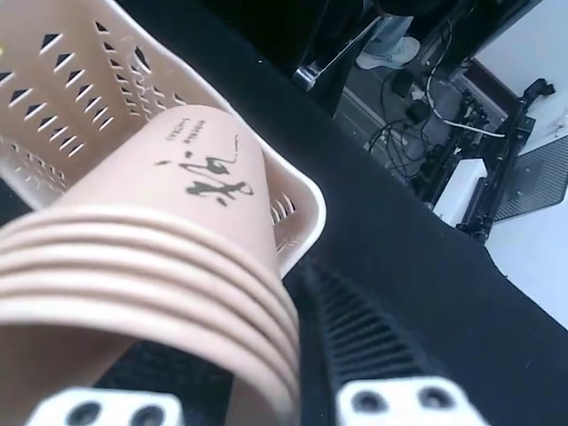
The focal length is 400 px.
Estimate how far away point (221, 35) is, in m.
0.36
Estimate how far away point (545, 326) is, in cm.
41.3
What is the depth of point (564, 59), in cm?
92.0
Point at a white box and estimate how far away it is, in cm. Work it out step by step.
Location: (463, 190)
Opposite edges: (448, 183), (471, 195)
Apparent span = sqrt((471 - 448)^2 + (195 - 183)^2) = 26 px
Physical span: about 5.7 cm
Distance from the camera = focal length * physical span / apparent span = 400 * 5.7 / 26 = 87.7 cm
